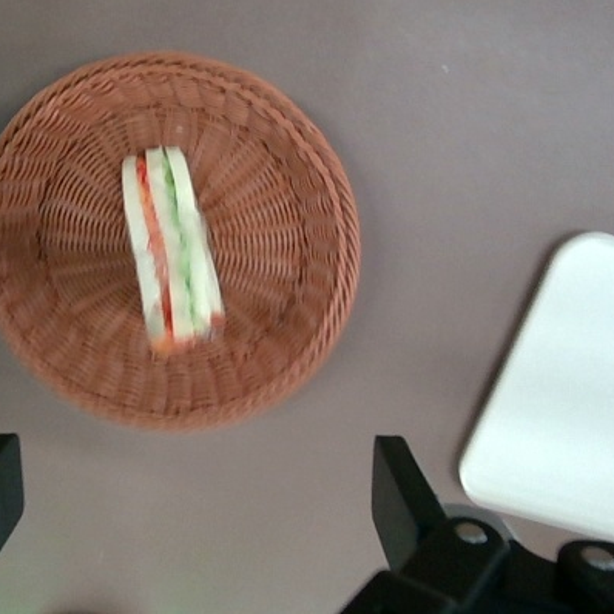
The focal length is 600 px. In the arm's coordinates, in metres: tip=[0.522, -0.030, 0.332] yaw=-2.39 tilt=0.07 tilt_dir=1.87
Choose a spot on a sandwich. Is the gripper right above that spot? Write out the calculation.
Sandwich: at (168, 266)
Spot straight below the gripper: (240, 225)
Offset right in the image ≈ -0.046 m
Offset up in the image ≈ -0.013 m
Image right, in the arm's axes = (cos(yaw), sin(yaw)) = (cos(-2.39), sin(-2.39)) = (-0.731, -0.683)
Image up, in the arm's axes = (-sin(yaw), cos(yaw)) = (0.683, -0.731)
Move = offset right × image right + offset up × image up = -0.046 × (-0.731, -0.683) + (-0.013) × (0.683, -0.731) = (0.025, 0.041) m
New position = tip + move = (0.522, -0.030) + (0.025, 0.041) = (0.547, 0.011) m
Distance to move = √(0.025² + 0.041²) = 0.048 m
Lined up (within 0.02 m)? 0.048 ≥ 0.02, so no
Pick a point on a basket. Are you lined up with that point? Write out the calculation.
Basket: at (56, 184)
Spot straight below the gripper: (240, 225)
Offset right in the image ≈ -0.149 m
Offset up in the image ≈ 0.034 m
Image right, in the arm's axes = (cos(yaw), sin(yaw)) = (cos(-2.39), sin(-2.39)) = (-0.731, -0.683)
Image up, in the arm's axes = (-sin(yaw), cos(yaw)) = (0.683, -0.731)
Move = offset right × image right + offset up × image up = -0.149 × (-0.731, -0.683) + 0.034 × (0.683, -0.731) = (0.132, 0.077) m
New position = tip + move = (0.522, -0.030) + (0.132, 0.077) = (0.654, 0.047) m
Distance to move = √(0.132² + 0.077²) = 0.153 m
Lined up (within 0.02 m)? 0.153 ≥ 0.02, so no
